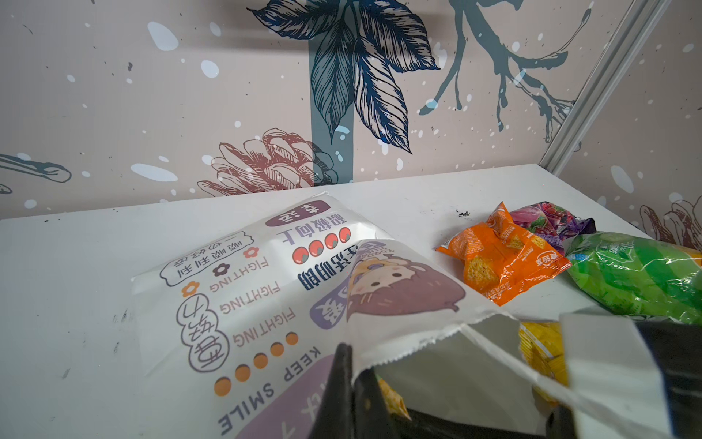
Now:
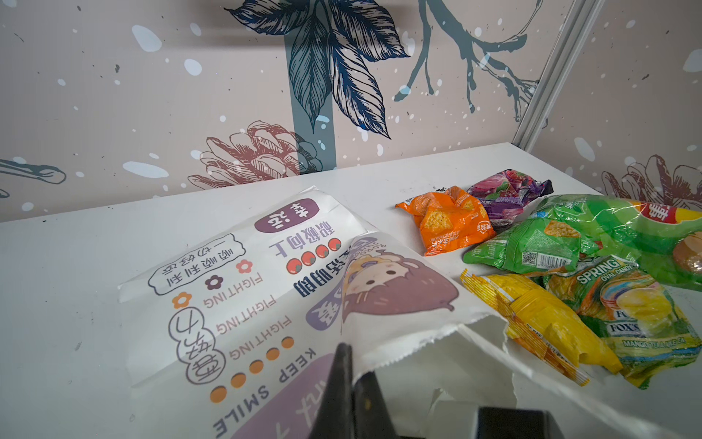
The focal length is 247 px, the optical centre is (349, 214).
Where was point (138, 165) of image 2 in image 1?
[147, 168]
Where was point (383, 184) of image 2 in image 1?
[402, 203]
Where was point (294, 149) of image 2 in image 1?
[310, 159]
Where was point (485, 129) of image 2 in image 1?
[511, 149]
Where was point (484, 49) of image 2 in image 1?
[520, 65]
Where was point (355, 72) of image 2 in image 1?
[381, 83]
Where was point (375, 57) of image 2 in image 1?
[403, 68]
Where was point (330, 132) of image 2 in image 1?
[349, 143]
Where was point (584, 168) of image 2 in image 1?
[620, 199]
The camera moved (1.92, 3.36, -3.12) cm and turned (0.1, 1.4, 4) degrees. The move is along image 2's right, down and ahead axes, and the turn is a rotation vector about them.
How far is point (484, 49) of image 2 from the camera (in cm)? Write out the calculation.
Match in image 1: (520, 65)
Lens distortion: small, but non-square pixels can throw off triangulation
Estimated depth ≈ 55.0 cm
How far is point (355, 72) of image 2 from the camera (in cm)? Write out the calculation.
Match in image 1: (381, 83)
Lens distortion: small, but non-square pixels can throw off triangulation
Estimated depth ≈ 49.1 cm
